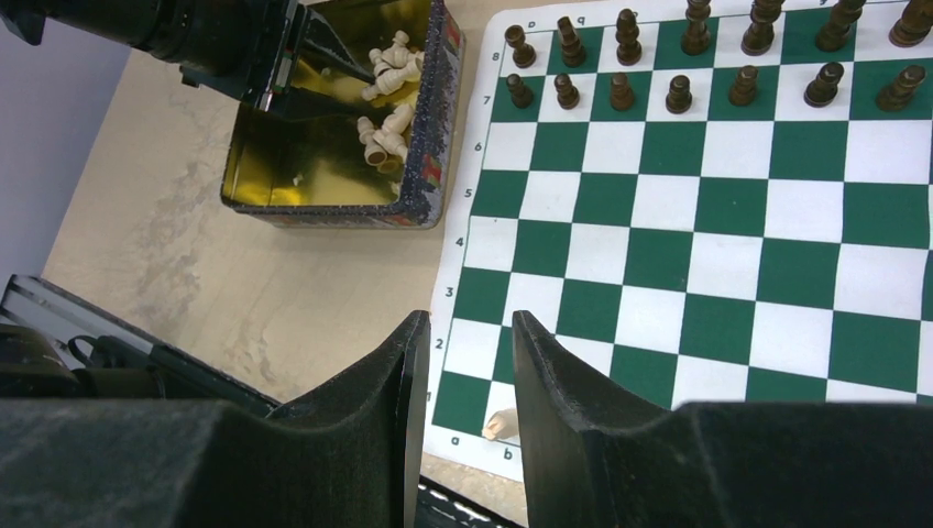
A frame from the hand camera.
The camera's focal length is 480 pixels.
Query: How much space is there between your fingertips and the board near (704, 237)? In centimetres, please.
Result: approximately 19.7cm
